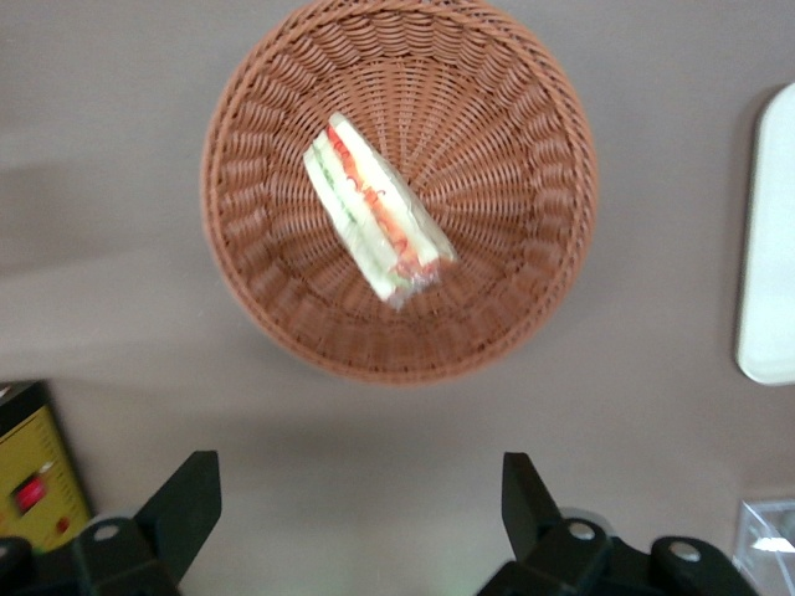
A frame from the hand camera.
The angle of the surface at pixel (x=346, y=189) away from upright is 45°.
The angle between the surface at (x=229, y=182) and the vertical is 29°.
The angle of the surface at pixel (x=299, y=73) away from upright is 27°.
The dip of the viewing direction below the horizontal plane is 72°.
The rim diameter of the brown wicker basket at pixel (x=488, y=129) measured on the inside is 10.8 in.
